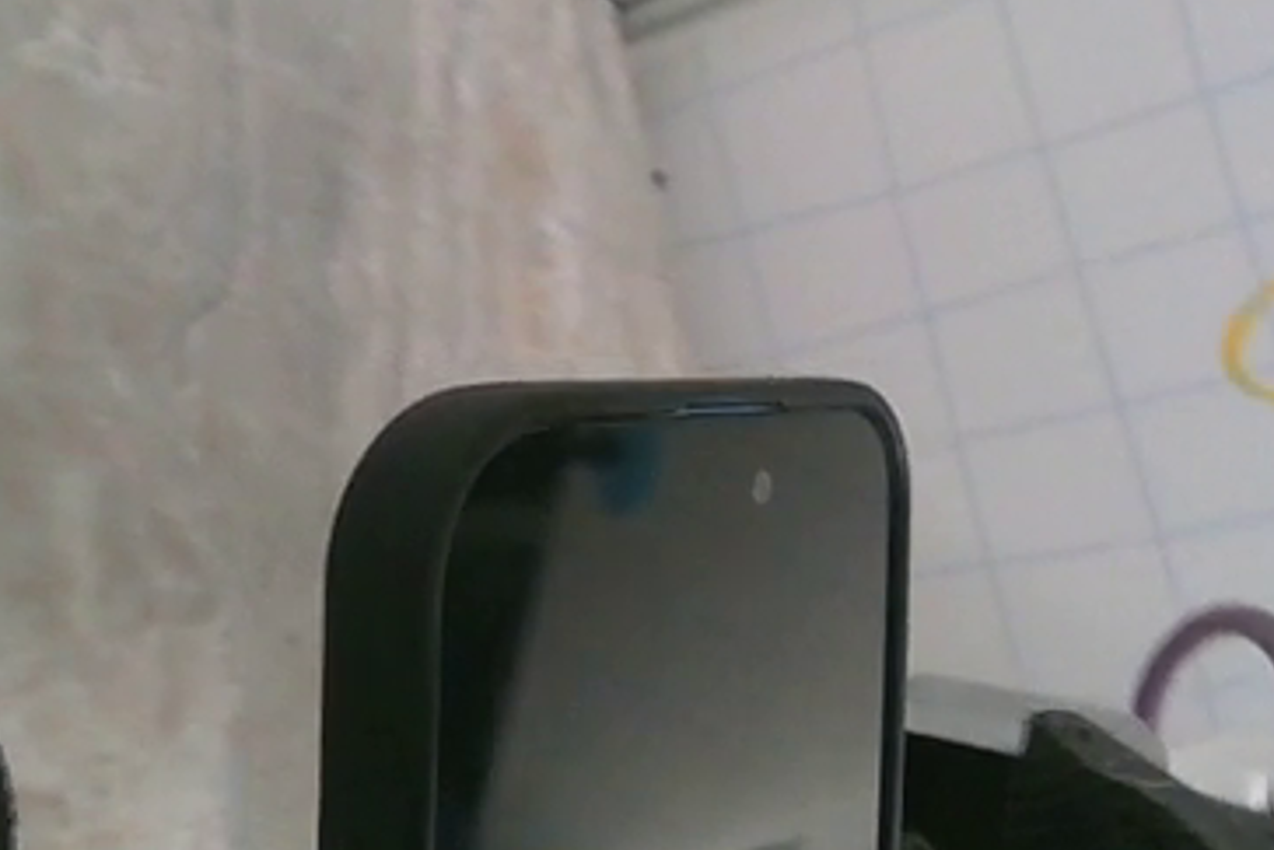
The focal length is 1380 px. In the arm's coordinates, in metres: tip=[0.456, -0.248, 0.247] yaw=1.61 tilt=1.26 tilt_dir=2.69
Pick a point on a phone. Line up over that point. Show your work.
Phone: at (645, 820)
Going straight down, the gripper lands at: (508, 793)
Gap right in the image: about 0.018 m
Gap up in the image: about 0.001 m
Image right, in the arm's axes = (cos(yaw), sin(yaw)) = (cos(1.61), sin(1.61)) = (-0.039, 0.999)
Image up, in the arm's axes = (-sin(yaw), cos(yaw)) = (-0.999, -0.039)
Move = gap right * image right + gap up * image up = 0.018 * (-0.039, 0.999) + 0.001 * (-0.999, -0.039) = (-0.002, 0.018) m
Target = tip + move = (0.456, -0.248) + (-0.002, 0.018) = (0.454, -0.230) m
Distance to move = sqrt((-0.002)^2 + 0.018^2) = 0.018 m
Lined up to begin with (within 0.02 m)? 0.018 < 0.02, so yes
